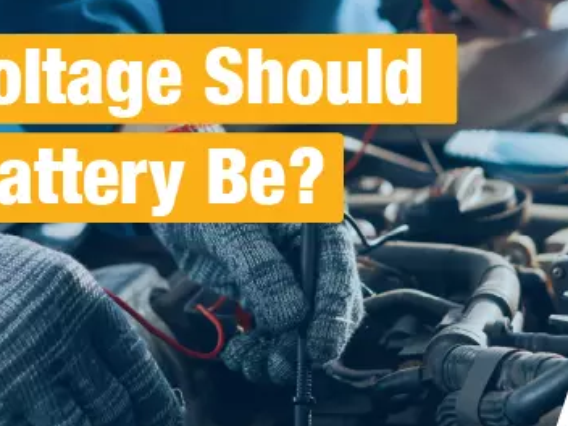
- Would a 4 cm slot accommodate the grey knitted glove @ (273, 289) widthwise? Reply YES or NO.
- NO.
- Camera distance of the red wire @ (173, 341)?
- Around 101.4 cm.
